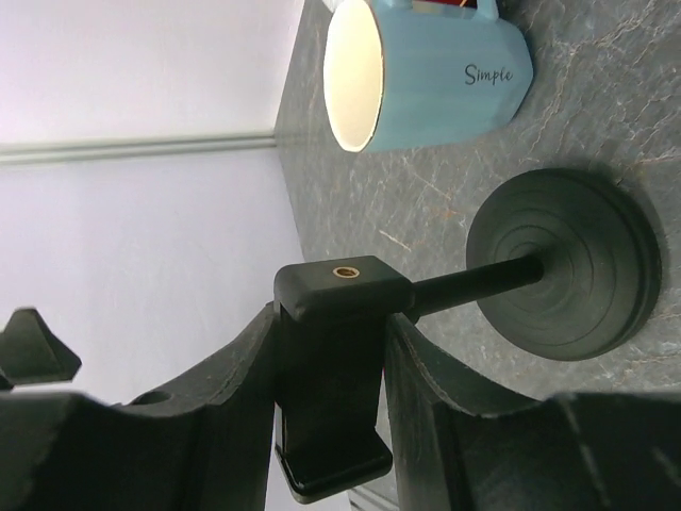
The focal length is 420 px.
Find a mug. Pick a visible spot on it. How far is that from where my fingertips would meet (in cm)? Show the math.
Where the fingertips would meet: at (333, 314), depth: about 14.9 cm
Mug: at (415, 79), depth: about 20.9 cm
Ahead = object depth - fingertip depth = 20.9 - 14.9 = 6.0 cm
Right of the fingertips: about 4.1 cm
Down from the fingertips: about -11.0 cm
Total distance = sqrt(ahead^2 + right^2 + down^2) = sqrt(6.0^2 + 4.1^2 + (-11.0)^2) = 13.2 cm
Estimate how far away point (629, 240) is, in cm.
20.1
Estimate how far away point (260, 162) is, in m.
0.942
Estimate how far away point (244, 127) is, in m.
0.906
